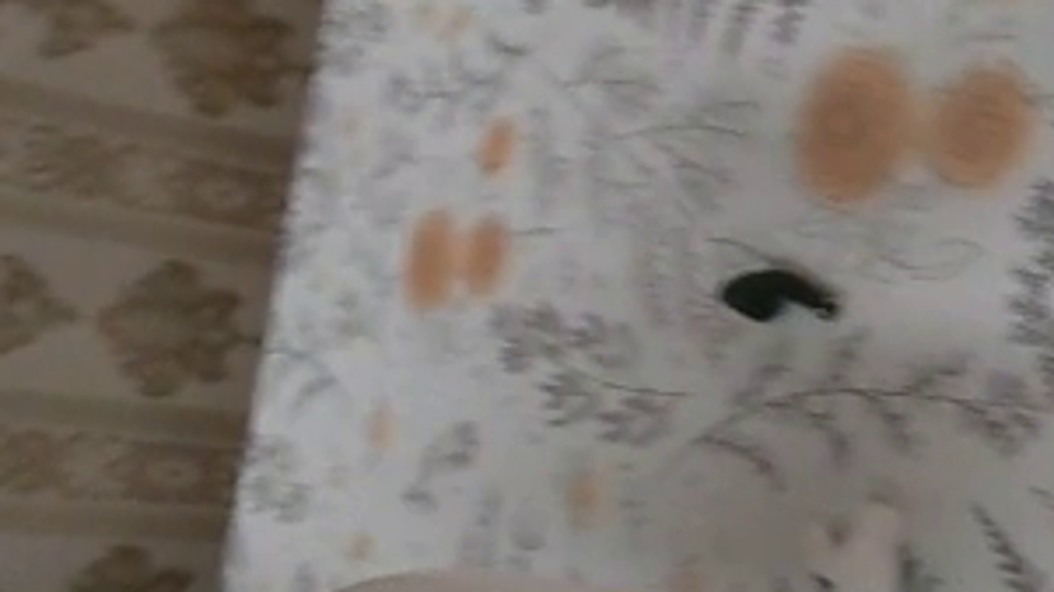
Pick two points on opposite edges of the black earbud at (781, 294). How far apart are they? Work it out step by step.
True size ≈ 3.1 cm
Opposite edges: (719, 294), (835, 294)
Size in the image = 835 − 719 = 116 px
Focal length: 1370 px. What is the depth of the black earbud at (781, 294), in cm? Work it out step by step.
Distance = focal length × true size / size in the image = 1370 × 3.1 / 116 = 36.6 cm
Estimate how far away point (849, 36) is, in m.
0.348
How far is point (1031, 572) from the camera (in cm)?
27.9
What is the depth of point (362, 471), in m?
0.525
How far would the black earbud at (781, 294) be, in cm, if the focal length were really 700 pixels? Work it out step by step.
Distance = focal length × true size / size in the image = 700 × 3.1 / 116 = 18.7 cm
